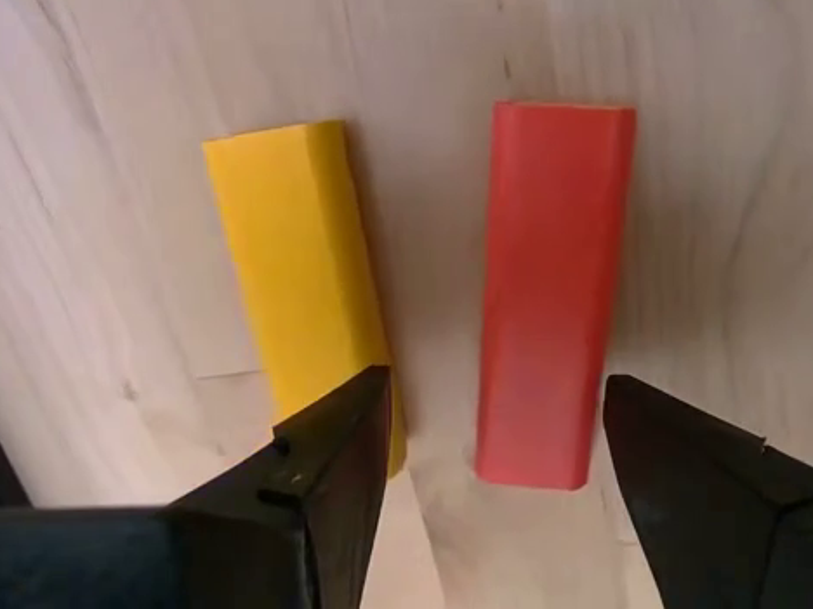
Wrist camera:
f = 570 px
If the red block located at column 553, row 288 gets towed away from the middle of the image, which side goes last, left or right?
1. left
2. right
1. left
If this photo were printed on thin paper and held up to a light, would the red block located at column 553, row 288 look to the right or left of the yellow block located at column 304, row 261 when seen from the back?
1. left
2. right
1. left
